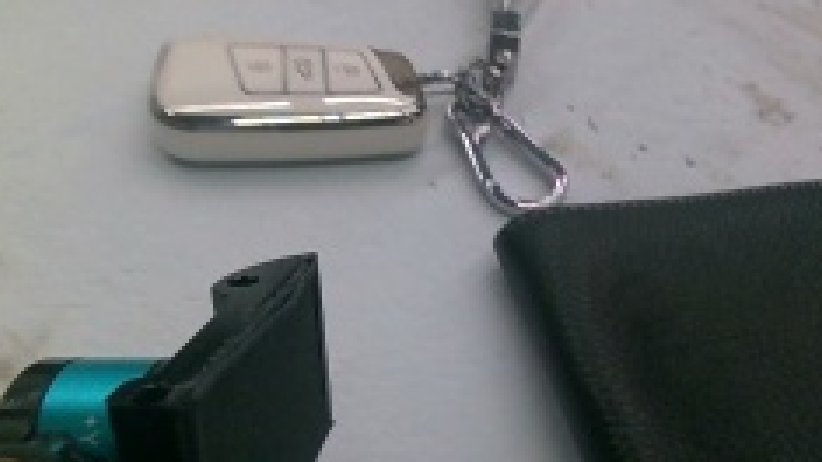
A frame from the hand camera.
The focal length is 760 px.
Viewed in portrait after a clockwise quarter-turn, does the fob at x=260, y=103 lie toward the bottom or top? top
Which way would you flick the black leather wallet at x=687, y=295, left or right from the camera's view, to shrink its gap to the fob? left
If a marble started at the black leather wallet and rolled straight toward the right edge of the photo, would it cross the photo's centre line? no
